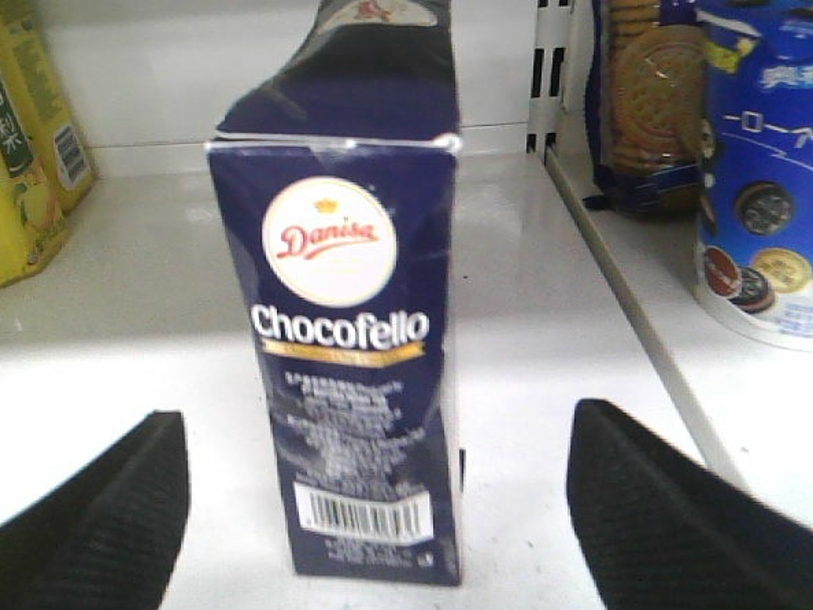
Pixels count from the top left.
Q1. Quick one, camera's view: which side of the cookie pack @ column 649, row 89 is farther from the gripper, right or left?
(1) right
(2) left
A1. 1

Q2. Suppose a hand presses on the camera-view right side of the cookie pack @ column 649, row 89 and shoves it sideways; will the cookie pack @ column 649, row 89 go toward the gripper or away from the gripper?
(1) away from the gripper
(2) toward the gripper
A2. 2

